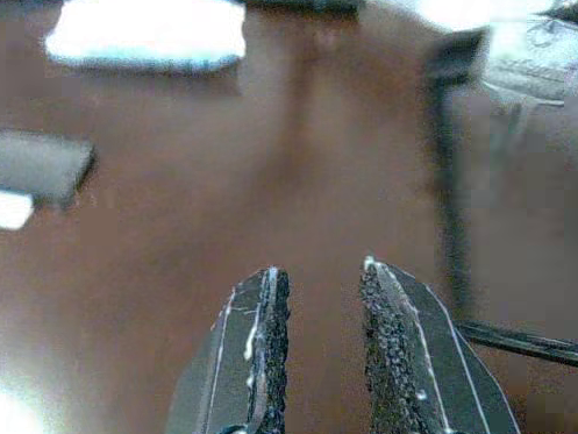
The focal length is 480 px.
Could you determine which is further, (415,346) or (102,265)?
(102,265)

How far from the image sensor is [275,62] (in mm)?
439

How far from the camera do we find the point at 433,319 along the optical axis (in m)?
0.080

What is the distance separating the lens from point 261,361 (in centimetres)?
7.3

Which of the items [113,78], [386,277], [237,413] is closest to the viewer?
[237,413]

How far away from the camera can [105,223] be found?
0.264m

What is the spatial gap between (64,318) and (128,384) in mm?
48

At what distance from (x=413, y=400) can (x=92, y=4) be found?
0.452 meters

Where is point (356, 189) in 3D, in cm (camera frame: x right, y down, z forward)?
(4.5, -1.8, 31.5)

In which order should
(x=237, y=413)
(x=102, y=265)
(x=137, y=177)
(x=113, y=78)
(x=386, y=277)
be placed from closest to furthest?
1. (x=237, y=413)
2. (x=386, y=277)
3. (x=102, y=265)
4. (x=137, y=177)
5. (x=113, y=78)

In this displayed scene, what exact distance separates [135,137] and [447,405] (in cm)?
30.1

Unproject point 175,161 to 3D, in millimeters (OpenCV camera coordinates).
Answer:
(-76, -37, 313)

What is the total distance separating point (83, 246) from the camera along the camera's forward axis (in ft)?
0.821

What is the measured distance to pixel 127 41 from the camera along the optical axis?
0.383m

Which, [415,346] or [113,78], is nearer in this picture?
[415,346]

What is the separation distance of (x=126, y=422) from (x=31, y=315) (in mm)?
72

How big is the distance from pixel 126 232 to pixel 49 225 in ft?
0.139

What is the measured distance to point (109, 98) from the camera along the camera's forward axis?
0.359 meters

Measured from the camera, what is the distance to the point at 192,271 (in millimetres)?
247

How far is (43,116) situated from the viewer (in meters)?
0.329

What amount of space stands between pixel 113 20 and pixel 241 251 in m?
0.260

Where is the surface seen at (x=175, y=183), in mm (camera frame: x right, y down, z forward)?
(-72, -21, 296)

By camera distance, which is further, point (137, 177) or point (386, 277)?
point (137, 177)
